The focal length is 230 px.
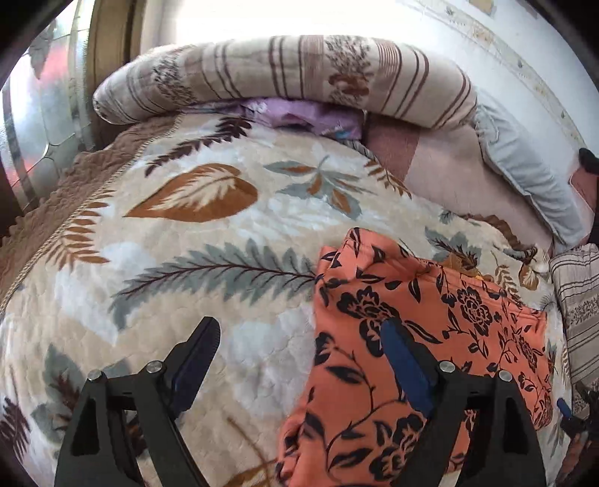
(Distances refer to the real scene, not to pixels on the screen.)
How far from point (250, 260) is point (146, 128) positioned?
36.9 centimetres

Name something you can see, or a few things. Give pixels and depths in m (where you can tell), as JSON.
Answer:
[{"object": "leaf-patterned blanket", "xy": [195, 262], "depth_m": 0.207}, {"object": "grey pillow", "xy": [524, 168]}, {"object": "purple cloth", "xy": [299, 116], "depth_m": 0.316}, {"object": "rolled striped quilt", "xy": [281, 71], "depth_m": 0.246}]

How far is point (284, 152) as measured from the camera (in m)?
0.35

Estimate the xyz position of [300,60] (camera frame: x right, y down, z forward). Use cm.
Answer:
(0.3, -26.7, 22.6)

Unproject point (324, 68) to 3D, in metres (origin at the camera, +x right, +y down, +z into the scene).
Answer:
(0.035, -0.260, 0.236)

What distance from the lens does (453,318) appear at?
0.723 ft

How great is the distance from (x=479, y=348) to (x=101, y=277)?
430mm

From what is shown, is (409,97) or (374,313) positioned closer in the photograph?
(374,313)

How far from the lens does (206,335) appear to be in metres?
0.09

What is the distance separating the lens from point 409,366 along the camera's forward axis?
0.253 feet

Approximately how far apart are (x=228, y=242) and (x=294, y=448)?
19.7 cm

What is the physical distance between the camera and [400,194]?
1.271 feet

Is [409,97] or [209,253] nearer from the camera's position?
[209,253]

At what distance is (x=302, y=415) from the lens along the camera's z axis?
5.18 inches

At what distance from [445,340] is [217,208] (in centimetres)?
29.6

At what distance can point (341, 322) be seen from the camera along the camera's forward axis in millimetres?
181

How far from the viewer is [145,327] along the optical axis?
15.5 cm
